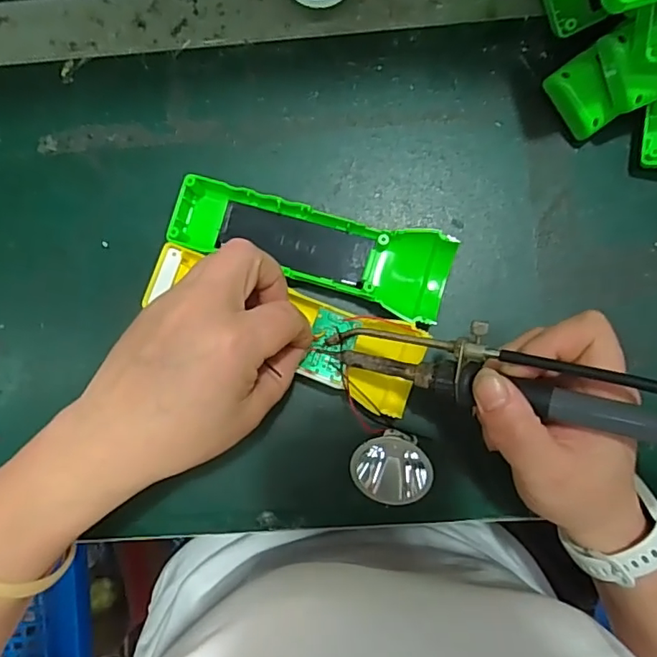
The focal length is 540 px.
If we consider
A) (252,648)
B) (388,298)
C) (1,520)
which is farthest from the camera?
(388,298)

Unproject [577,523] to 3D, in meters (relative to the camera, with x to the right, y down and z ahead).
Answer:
(0.120, 0.094, 0.258)

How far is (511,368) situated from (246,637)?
0.157 metres

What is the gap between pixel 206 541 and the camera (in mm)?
431

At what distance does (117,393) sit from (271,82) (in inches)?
8.47

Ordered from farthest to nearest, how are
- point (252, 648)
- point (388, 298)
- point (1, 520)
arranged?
1. point (388, 298)
2. point (1, 520)
3. point (252, 648)

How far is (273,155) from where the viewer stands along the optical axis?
1.083 ft

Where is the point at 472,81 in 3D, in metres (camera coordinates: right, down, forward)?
(0.087, -0.150, 0.325)

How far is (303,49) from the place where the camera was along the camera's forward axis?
13.02 inches

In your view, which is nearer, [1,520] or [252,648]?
[252,648]

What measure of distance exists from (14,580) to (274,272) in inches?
6.95

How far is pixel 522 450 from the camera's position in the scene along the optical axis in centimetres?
22.7

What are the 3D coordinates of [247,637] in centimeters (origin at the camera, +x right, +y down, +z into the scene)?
(-3.1, 11.9, 20.7)

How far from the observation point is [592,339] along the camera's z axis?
0.228 metres

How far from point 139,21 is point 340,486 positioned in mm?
313

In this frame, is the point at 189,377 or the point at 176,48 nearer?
the point at 189,377

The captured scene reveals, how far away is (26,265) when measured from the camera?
0.332m

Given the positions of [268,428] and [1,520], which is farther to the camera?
[268,428]

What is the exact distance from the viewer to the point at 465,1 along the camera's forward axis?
12.86 inches

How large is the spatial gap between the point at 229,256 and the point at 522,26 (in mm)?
237

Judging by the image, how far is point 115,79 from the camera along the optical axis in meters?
0.336

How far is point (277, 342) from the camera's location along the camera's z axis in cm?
23.9

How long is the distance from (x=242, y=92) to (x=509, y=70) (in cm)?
16.4
